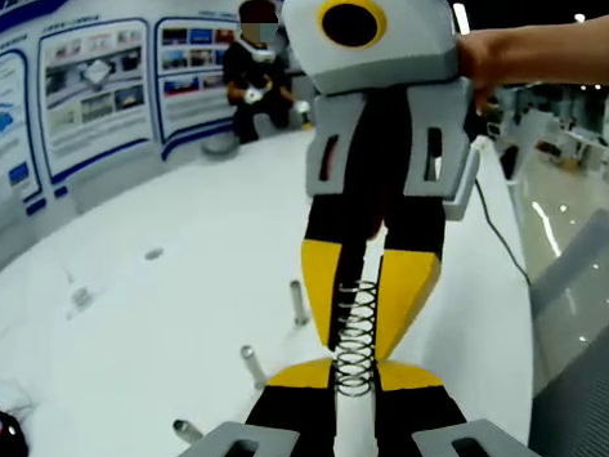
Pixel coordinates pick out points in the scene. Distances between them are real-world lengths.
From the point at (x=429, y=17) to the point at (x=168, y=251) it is 19.9 inches.
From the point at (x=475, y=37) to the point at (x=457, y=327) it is 11.2 inches.
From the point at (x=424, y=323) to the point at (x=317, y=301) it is 8.6 inches.
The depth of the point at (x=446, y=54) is 3.4 inches.
